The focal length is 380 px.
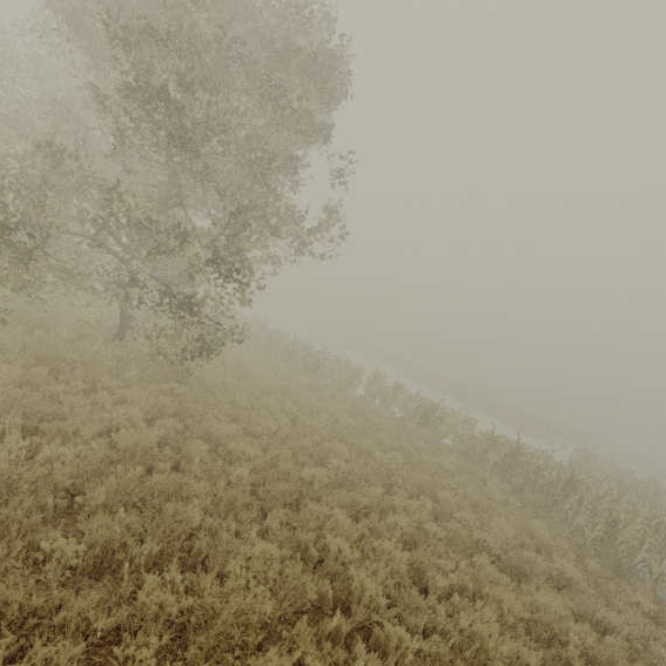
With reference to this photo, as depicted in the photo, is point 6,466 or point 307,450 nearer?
point 6,466

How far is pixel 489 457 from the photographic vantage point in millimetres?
14992

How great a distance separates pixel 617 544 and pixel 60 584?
1352 cm

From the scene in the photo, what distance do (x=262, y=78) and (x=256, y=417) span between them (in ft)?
27.2

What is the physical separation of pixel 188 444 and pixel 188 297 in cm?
433

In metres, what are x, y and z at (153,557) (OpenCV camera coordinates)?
(-2.25, 2.82, 4.67)

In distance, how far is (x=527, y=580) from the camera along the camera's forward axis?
7730mm

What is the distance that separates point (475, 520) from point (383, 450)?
436 centimetres

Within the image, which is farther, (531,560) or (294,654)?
(531,560)

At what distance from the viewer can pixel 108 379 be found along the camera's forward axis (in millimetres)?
8943

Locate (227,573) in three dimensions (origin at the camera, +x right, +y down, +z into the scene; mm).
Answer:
(-1333, 3048, 4690)

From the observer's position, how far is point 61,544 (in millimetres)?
4068

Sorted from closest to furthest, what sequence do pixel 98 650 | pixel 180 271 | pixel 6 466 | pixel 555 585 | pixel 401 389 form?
pixel 98 650
pixel 6 466
pixel 555 585
pixel 180 271
pixel 401 389

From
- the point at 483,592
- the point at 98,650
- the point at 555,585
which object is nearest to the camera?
the point at 98,650

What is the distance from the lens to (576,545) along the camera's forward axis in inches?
421

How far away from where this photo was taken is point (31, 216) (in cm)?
755

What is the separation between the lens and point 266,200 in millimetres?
10552

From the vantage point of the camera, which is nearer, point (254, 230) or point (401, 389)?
point (254, 230)

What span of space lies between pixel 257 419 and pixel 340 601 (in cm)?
567

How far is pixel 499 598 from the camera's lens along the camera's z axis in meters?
5.98

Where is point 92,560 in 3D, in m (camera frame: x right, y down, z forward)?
(-2.69, 2.56, 4.18)
